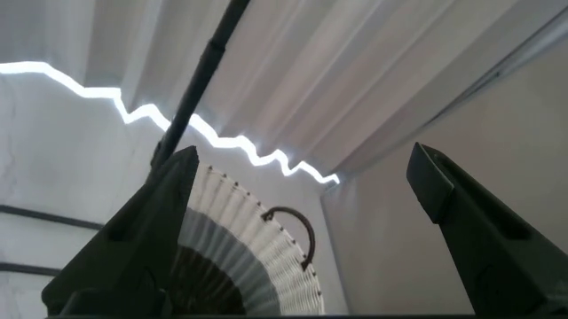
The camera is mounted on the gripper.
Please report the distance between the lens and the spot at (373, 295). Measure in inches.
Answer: 47.8 in
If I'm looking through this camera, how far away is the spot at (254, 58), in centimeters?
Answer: 108.8 cm
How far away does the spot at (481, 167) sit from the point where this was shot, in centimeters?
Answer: 105.7 cm
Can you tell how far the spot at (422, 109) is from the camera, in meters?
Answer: 1.264 m
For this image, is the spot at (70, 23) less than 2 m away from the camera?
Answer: yes
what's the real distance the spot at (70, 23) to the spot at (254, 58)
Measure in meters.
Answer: 0.623 m
